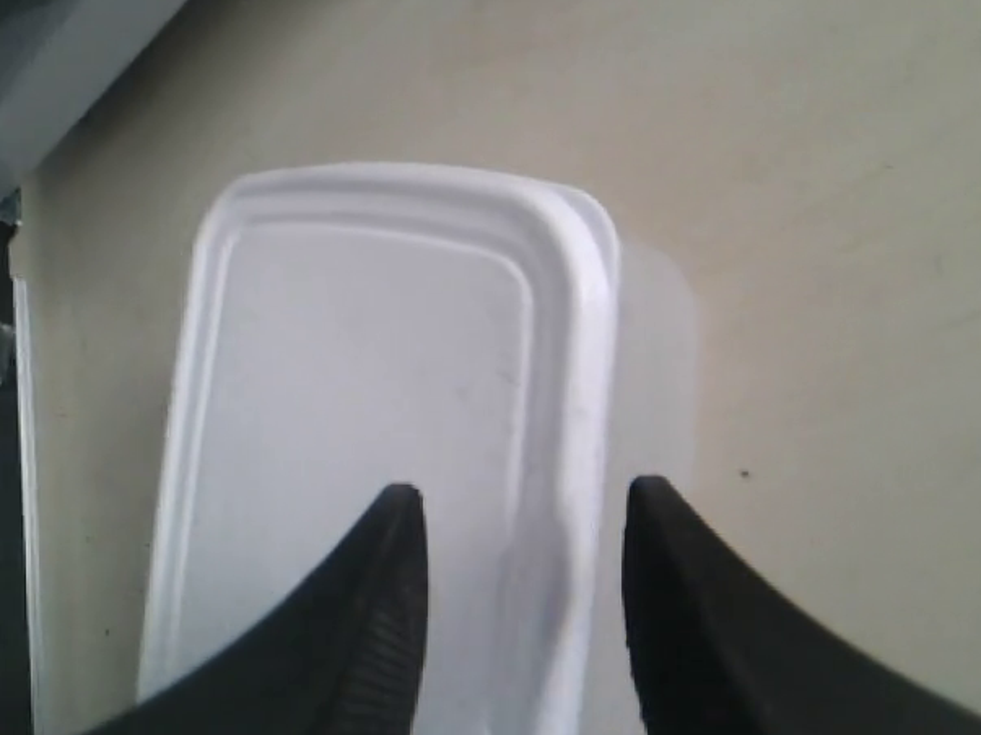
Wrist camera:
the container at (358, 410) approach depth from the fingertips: 2.5 inches
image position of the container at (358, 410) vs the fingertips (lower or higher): higher
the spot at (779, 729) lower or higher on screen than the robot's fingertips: lower
